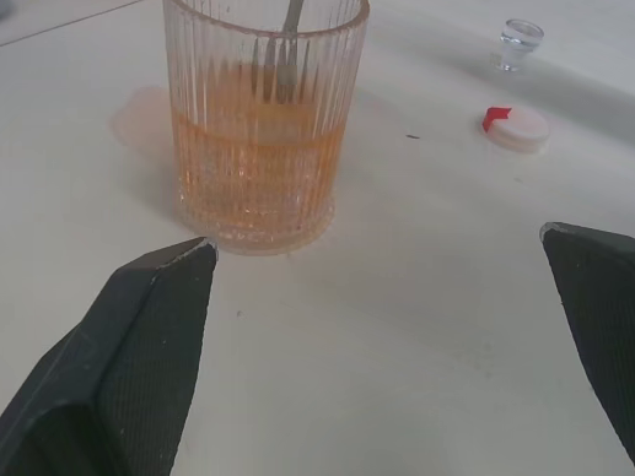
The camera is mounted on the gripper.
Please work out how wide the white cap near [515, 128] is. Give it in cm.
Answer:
Maybe 3.8 centimeters.
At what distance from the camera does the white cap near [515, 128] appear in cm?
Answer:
It's 28.4 centimeters away.
